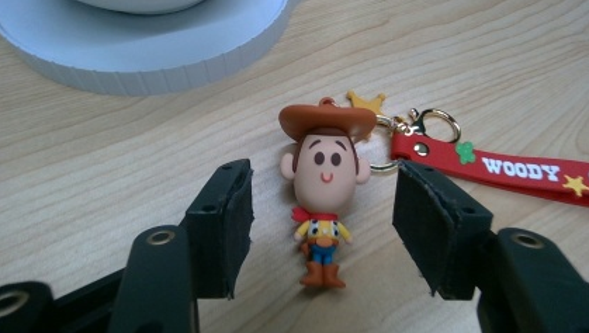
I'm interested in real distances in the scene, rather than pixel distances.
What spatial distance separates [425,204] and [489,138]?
0.351ft

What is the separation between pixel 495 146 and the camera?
0.514 feet

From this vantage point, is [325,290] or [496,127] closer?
[325,290]

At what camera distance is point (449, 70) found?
0.182 metres

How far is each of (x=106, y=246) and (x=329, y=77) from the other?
134mm

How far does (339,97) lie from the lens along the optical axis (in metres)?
0.165

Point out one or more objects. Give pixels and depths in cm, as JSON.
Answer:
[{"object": "red strap", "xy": [519, 169], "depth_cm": 14.3}]

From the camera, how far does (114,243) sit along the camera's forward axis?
117 mm

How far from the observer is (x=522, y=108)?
0.172 metres

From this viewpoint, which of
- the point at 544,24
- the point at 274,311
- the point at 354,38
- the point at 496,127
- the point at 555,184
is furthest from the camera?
the point at 544,24

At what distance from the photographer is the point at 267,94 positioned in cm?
16.1

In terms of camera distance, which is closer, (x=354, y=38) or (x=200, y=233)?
(x=200, y=233)

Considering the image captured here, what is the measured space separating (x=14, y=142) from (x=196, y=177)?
83 mm

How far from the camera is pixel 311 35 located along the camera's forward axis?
18.8 centimetres

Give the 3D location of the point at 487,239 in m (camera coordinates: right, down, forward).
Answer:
(0.043, 0.016, 0.068)

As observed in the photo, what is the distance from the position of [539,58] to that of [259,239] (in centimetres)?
21.2

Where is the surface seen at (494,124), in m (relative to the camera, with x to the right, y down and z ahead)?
(0.108, -0.023, 0.164)

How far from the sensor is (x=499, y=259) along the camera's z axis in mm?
62
